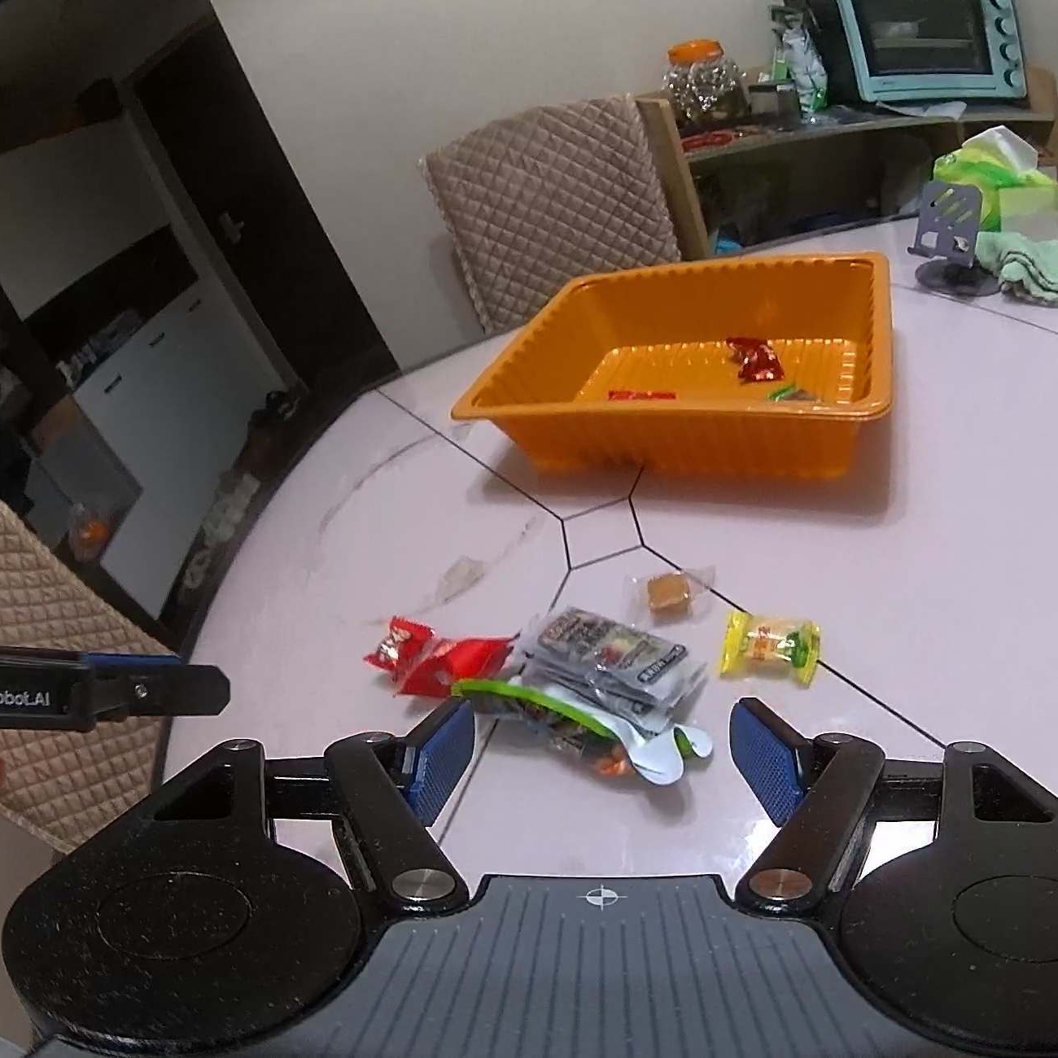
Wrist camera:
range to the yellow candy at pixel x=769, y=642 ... 27 centimetres
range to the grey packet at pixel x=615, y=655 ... 27 centimetres
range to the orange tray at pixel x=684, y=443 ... 36 centimetres
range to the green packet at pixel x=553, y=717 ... 26 centimetres
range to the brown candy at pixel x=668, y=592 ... 31 centimetres
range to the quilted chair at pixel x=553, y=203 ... 103 centimetres
